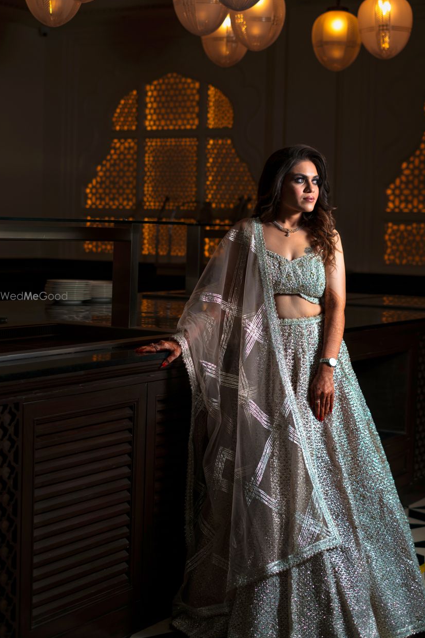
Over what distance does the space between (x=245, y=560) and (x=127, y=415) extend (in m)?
0.57

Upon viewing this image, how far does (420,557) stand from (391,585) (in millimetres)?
961

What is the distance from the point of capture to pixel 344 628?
9.34 ft

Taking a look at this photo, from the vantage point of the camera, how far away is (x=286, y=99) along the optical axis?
24.8 ft

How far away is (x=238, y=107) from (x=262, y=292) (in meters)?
5.18

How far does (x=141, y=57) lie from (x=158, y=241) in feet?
5.57

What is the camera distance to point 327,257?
3035 mm

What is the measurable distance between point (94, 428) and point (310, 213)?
40.4 inches

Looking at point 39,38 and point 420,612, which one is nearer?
point 420,612

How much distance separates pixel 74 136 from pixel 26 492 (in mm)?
6684

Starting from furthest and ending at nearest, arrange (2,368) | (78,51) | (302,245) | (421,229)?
(78,51), (421,229), (302,245), (2,368)

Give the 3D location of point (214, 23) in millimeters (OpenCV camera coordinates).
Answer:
(9, -1403, 4326)

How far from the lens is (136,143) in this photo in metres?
8.56

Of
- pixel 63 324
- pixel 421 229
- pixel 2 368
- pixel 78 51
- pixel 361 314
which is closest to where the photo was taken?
pixel 2 368

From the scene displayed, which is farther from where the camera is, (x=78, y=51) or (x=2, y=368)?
(x=78, y=51)

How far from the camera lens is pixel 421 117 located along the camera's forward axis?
711 cm

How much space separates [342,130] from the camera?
7.34 meters

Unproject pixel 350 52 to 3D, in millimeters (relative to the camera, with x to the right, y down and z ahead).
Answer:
(769, -1488, 5082)

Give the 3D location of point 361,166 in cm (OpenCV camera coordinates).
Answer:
(119, -122, 732)

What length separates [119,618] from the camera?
2.92m

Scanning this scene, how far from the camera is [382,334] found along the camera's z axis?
432 centimetres

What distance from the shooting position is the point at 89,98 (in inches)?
342

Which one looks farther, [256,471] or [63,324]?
[63,324]
